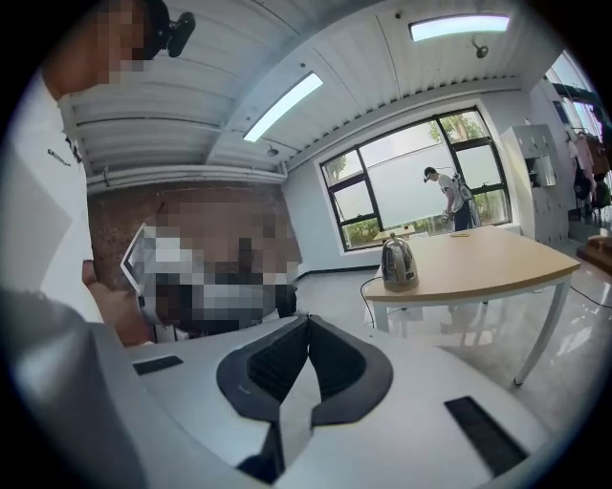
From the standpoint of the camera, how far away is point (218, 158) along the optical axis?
6.980 feet

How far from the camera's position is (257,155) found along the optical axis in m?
2.531

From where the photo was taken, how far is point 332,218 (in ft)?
10.161

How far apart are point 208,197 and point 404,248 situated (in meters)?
2.829

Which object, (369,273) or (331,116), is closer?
(331,116)

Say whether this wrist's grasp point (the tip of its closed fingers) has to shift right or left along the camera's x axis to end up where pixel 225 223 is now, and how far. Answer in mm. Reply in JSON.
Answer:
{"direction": "left", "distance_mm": 1485}

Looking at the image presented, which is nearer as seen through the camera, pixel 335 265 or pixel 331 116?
pixel 331 116

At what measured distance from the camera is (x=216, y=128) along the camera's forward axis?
1350 millimetres

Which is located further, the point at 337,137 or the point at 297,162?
the point at 297,162

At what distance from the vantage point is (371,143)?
2.407 meters

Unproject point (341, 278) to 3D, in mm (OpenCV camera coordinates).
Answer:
(690, 698, 2912)

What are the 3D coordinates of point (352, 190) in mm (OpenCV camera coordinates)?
(923, -1152, 2868)

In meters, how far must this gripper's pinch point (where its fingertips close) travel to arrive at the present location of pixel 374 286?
0.642

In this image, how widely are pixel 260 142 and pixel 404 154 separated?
2641mm

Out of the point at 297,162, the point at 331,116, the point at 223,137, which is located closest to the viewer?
the point at 223,137

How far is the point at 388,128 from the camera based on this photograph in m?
2.031

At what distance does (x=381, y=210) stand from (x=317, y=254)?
172.9 cm

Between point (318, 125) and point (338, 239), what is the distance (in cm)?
229.0

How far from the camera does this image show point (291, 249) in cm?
348.7

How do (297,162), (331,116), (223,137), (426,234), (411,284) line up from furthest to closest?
(297,162), (426,234), (331,116), (223,137), (411,284)

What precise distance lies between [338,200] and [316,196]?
19.65 inches

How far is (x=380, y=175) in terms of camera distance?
250.4 cm

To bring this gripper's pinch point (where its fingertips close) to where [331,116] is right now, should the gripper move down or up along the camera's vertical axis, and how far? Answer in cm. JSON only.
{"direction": "up", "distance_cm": 222.3}

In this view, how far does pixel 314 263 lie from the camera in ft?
11.775

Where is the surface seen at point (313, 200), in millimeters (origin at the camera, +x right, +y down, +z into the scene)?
(103, -1022, 3187)

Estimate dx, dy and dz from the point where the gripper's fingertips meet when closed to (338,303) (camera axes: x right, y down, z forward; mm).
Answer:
(445, 819, 1933)

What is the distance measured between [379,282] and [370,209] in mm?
2458
